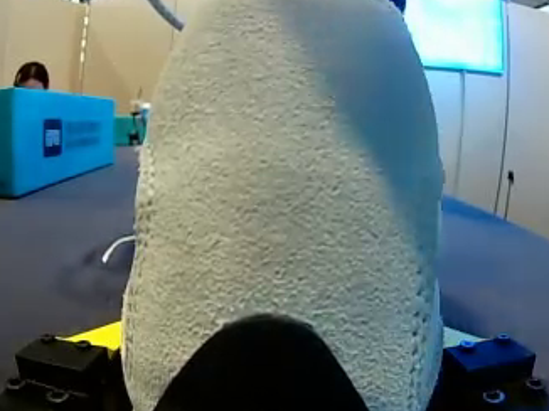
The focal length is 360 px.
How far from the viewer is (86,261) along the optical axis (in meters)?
0.23

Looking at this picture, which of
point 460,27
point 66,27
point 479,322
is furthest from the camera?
point 66,27

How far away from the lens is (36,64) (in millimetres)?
1412

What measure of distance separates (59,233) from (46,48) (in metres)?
2.68

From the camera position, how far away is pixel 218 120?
0.06 metres

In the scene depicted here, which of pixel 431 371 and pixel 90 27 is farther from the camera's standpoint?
pixel 90 27

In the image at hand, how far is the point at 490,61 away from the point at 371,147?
1736mm

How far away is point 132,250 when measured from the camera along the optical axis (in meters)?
0.26

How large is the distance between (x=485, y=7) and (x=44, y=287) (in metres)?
1.86

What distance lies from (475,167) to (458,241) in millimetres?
2146

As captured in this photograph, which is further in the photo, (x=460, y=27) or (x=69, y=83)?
(x=69, y=83)

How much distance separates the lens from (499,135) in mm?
2033

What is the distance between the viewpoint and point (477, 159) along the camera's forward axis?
2.09 metres

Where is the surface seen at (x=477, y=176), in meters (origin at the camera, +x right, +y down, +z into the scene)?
(1.362, -0.182, 2.113)

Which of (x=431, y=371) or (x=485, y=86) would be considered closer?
(x=431, y=371)

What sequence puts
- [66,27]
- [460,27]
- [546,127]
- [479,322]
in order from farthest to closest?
1. [66,27]
2. [546,127]
3. [460,27]
4. [479,322]

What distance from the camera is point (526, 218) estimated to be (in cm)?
211.1

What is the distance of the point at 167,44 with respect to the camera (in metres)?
2.31

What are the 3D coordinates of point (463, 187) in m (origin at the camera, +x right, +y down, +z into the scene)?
(1.263, -0.104, 2.140)

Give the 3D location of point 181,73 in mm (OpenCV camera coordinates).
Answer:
(-17, -24, 61)

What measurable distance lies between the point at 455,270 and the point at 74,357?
0.864ft

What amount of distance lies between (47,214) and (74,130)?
0.26 metres

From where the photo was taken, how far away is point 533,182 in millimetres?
2055
